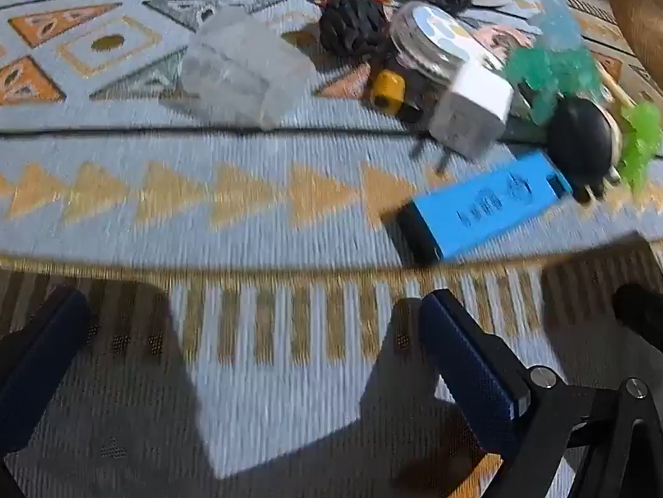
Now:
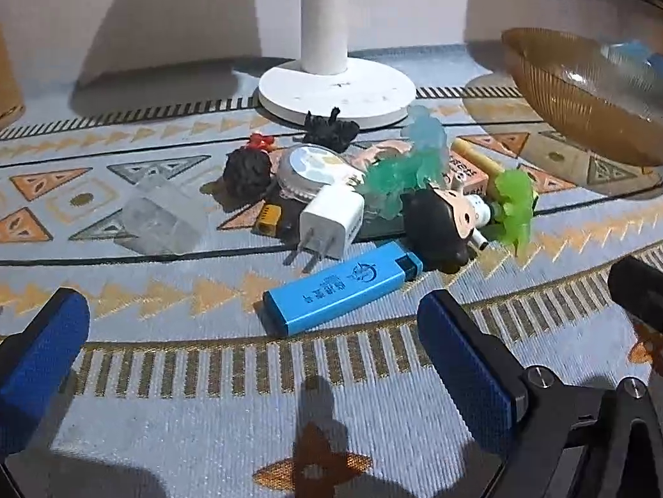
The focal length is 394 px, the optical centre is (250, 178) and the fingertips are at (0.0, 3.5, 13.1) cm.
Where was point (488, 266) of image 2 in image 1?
[612, 205]
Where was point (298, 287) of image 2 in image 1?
[449, 199]
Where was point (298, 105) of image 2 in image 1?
out of view
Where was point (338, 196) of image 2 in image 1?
[482, 79]
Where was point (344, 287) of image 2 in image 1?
[501, 207]
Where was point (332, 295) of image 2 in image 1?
[490, 216]
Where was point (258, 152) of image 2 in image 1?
[370, 0]
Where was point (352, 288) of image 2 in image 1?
[510, 209]
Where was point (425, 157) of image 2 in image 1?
[580, 58]
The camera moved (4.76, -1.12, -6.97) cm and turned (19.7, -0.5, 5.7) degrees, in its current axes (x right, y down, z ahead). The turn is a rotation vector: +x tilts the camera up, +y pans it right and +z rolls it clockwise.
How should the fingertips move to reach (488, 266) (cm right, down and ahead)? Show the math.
Same point in image 1: (612, 205)
Lens distortion: too large to triangulate
Depth ≈ 19.1 cm
Right of the camera ≈ 13.6 cm
Down from the camera ≈ 5.0 cm
From the fingertips = (right, down, depth) - fingertips = (13.6, 5.0, 19.1) - (0.0, 3.5, 13.1) = (13.6, 1.5, 6.0) cm
If I closed now, would that point be between the fingertips? no
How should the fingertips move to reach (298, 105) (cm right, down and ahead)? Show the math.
Same point in image 1: out of view, so can't triangulate
Depth ≈ 33.5 cm
Right of the camera ≈ 4.2 cm
Down from the camera ≈ -6.3 cm
From the fingertips = (right, down, depth) - fingertips = (4.2, -6.3, 33.5) - (0.0, 3.5, 13.1) = (4.2, -9.8, 20.4) cm
If I closed now, would that point be between the fingertips? no
